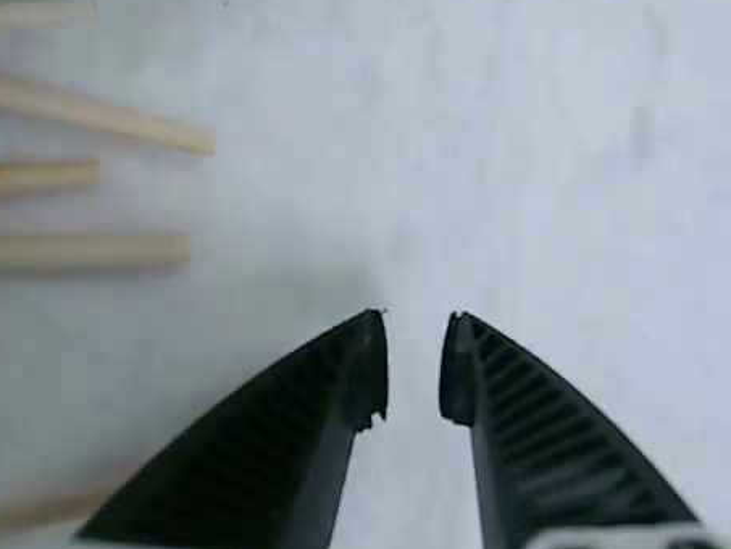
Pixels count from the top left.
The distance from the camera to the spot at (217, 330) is 16 centimeters.
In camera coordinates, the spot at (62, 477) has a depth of 15 centimeters.
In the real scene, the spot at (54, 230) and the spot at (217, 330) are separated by 4 centimeters, point to point.
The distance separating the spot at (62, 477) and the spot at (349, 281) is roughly 7 centimeters.
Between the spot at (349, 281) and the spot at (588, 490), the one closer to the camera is the spot at (588, 490).
